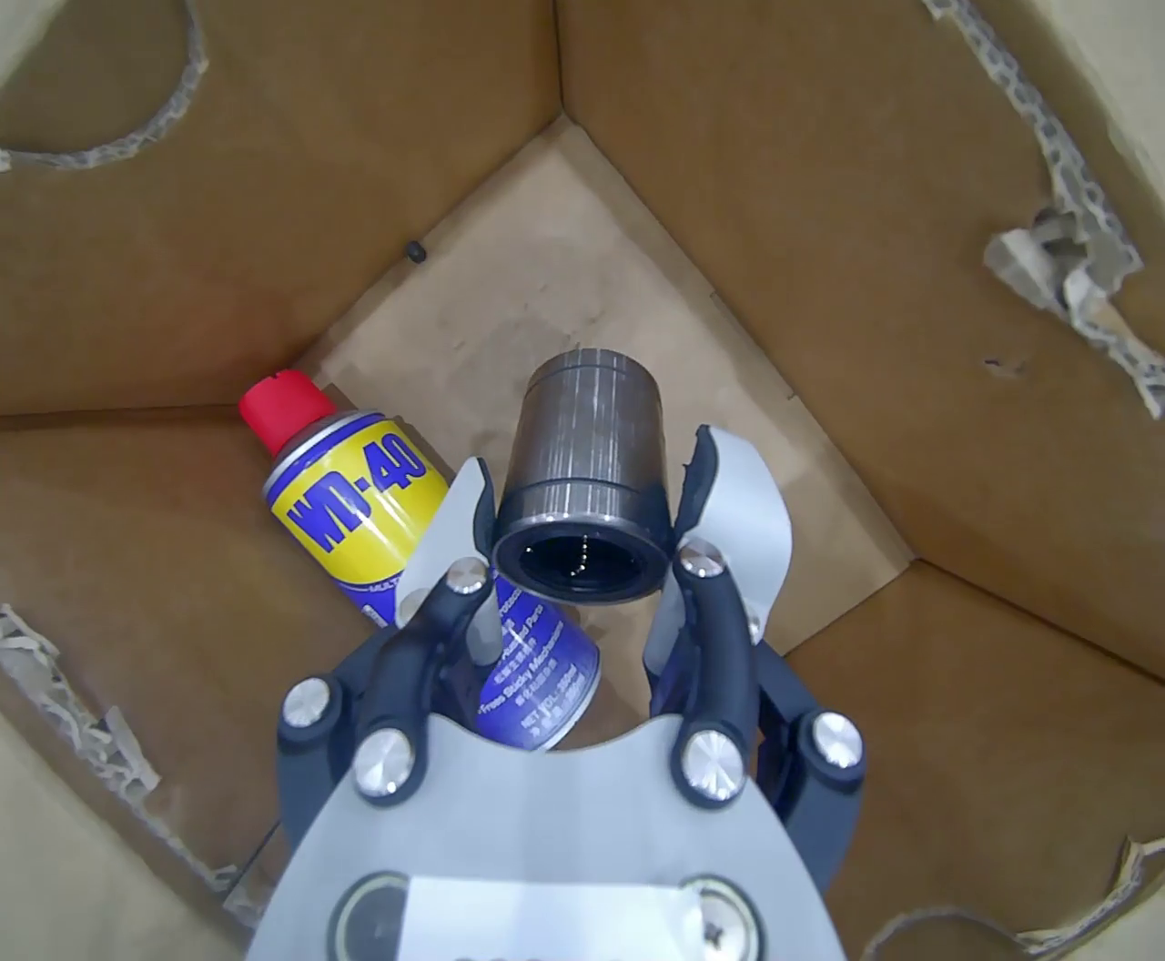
Tell me how long the steel linear bearing @ (589, 410) is, end to end. A rough figure will do.
Best guess, 7cm.
Give your best guess for how wide the steel linear bearing @ (589, 410) is. A rough figure will do.
Roughly 4cm.
How much jaw opening does the grey metal cylinder @ (589, 473) require? A rough figure will do.
I'd say 4cm.
How far away from the viewer does the steel linear bearing @ (589, 410) sit? A rough figure will do.
The depth is 12cm.
Distance between the steel linear bearing @ (589, 410) and the spray can @ (349, 482) please
A rough figure will do.
They're about 11cm apart.
What is the distance between the grey metal cylinder @ (589, 473) and the cardboard box @ (772, 227), measured point to point? A rough figure will do.
Around 11cm.
